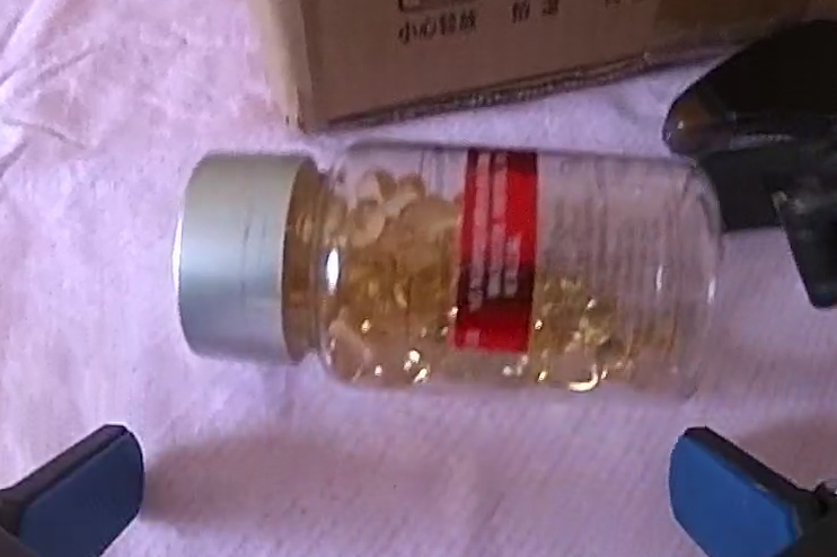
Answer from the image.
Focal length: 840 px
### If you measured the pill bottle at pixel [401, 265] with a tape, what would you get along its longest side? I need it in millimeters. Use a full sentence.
End to end, the pill bottle at pixel [401, 265] spans about 92 mm.

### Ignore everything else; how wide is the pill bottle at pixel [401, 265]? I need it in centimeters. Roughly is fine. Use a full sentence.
The span of the pill bottle at pixel [401, 265] from edge to edge is 4 cm.

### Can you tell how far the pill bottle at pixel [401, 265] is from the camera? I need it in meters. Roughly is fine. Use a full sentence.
Measured from the camera, the pill bottle at pixel [401, 265] is 0.13 m away.

